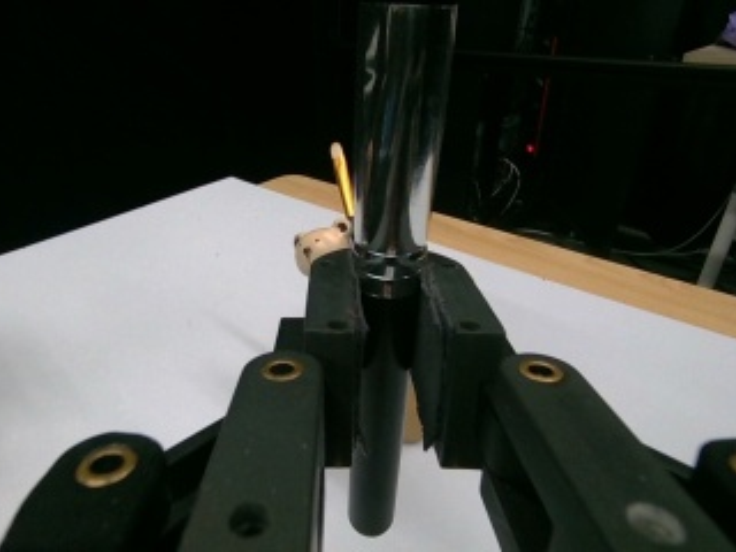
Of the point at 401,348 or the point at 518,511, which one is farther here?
the point at 401,348

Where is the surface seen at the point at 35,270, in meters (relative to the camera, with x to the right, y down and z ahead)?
(-0.288, -0.005, 0.410)

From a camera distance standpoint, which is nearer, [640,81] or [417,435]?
[417,435]

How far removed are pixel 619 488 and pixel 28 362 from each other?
0.355 metres

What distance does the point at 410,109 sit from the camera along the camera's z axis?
0.079 m

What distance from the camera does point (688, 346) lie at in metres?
0.316

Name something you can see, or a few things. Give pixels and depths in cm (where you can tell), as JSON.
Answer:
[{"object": "pen", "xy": [401, 173], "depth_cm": 8.4}, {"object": "pencil", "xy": [343, 182]}]

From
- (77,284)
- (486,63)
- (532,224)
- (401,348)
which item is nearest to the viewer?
(401,348)

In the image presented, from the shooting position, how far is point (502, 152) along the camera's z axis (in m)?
1.937

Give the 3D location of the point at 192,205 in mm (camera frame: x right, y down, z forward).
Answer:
(-192, -77, 530)

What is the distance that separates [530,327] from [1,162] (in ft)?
3.119

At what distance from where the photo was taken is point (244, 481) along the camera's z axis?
4.9 centimetres

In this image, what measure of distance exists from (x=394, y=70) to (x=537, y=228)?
2.059 meters

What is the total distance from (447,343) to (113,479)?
4.7 centimetres

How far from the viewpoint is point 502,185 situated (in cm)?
197.0

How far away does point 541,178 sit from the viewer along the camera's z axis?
77.76 inches

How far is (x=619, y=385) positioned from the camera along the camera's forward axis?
286 millimetres

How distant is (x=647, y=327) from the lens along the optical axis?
0.332m
